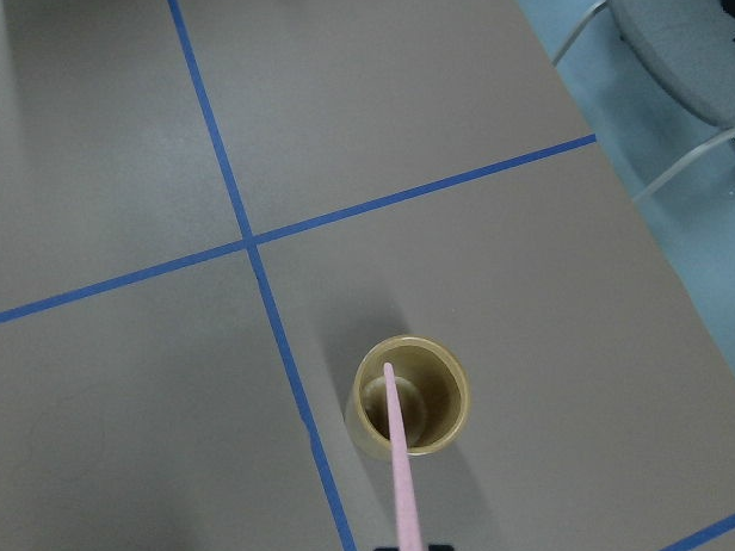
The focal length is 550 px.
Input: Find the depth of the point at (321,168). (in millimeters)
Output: 580 mm
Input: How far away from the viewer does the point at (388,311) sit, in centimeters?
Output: 53.0 cm
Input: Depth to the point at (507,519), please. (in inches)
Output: 18.7 in
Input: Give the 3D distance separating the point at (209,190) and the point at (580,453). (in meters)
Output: 0.437 m
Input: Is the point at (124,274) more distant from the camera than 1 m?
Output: no
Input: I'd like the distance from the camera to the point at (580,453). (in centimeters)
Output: 49.8 cm
